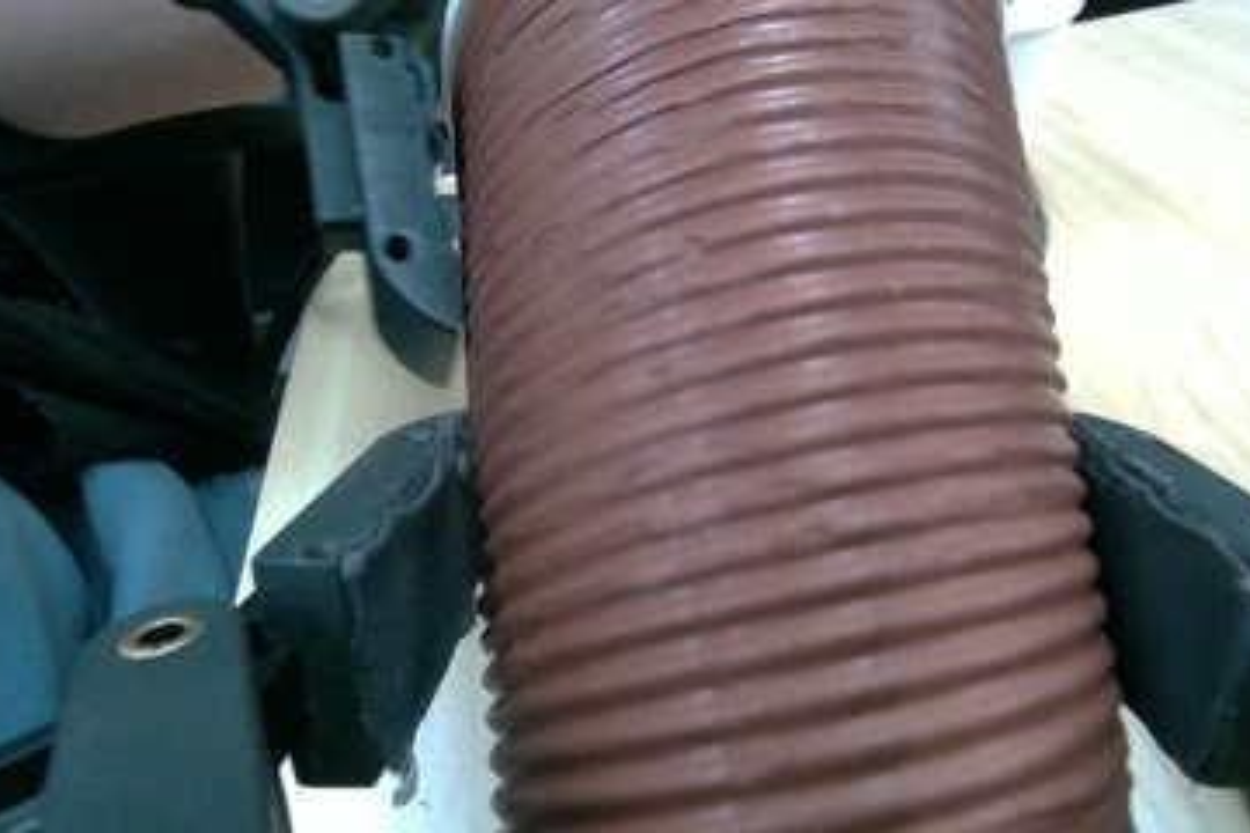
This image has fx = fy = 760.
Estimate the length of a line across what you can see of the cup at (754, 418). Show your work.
Physical size ≈ 6.2 cm
Endpoints: (472, 430), (1062, 405)
Apparent size = √((1062 - 472)² + (430 - 405)²) = 591 px
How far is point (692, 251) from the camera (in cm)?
6.8
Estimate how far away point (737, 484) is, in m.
0.06
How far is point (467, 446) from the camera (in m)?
0.09
